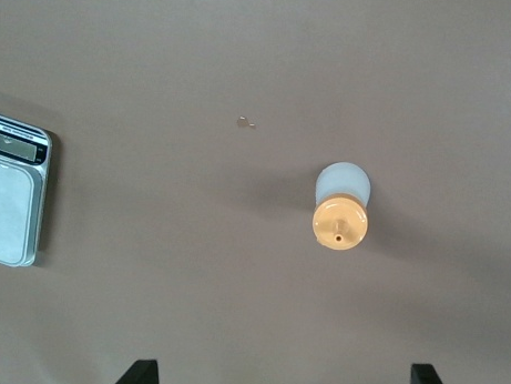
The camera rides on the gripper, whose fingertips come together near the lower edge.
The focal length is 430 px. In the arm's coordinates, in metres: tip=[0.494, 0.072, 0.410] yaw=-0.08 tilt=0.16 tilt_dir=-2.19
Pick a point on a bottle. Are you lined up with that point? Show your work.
Bottle: pixel (343, 208)
Going straight down, the gripper lands at: (324, 210)
Gap right in the image: about 0.018 m
Gap up in the image: about 0.003 m
Image right, in the arm's axes = (cos(yaw), sin(yaw)) = (cos(-0.08), sin(-0.08)) = (0.997, -0.080)
Image up, in the arm's axes = (-sin(yaw), cos(yaw)) = (0.080, 0.997)
Move = gap right * image right + gap up * image up = 0.018 * (0.997, -0.080) + 0.003 * (0.080, 0.997) = (0.018, 0.002) m
Target = tip + move = (0.494, 0.072) + (0.018, 0.002) = (0.512, 0.074) m
Length of the move = sqrt(0.018^2 + 0.002^2) = 0.018 m
Lined up (within 0.02 m)? 0.018 < 0.02, so yes
